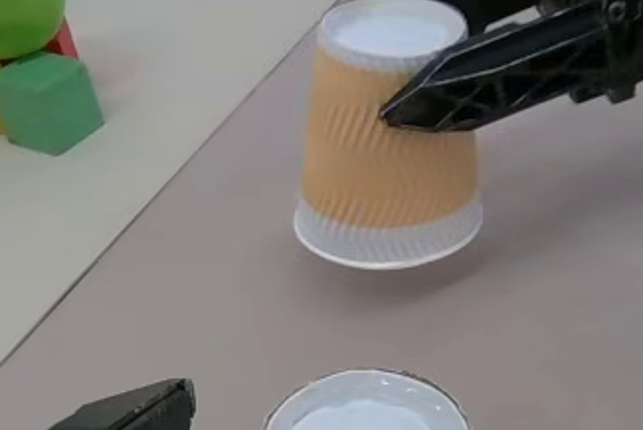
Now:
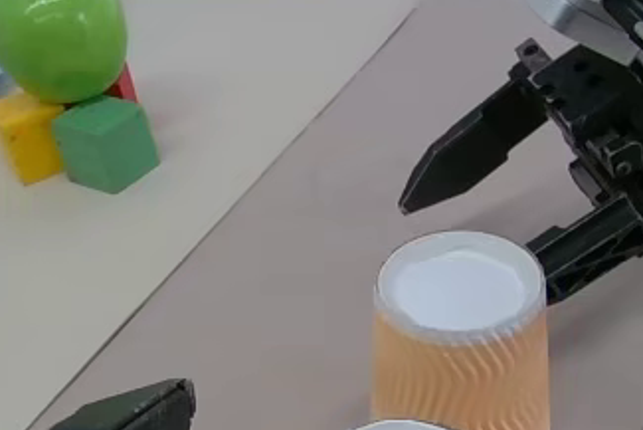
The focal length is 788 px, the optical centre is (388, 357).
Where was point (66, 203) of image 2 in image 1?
[5, 165]
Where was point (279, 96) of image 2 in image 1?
[229, 54]
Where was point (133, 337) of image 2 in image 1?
[80, 302]
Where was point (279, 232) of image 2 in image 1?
[232, 192]
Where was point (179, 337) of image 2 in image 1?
[129, 301]
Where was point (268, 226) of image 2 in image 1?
[219, 186]
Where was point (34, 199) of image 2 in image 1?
out of view
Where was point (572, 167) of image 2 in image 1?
moved
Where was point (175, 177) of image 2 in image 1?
[120, 137]
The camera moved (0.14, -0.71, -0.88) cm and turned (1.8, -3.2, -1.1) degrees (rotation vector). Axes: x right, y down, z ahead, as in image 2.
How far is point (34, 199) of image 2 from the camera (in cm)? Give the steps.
In image 1: out of view, so can't triangulate
Depth ≈ 45.8 cm
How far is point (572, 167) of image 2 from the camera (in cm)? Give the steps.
In image 1: it moved, so can't triangulate
Depth ≈ 32.8 cm
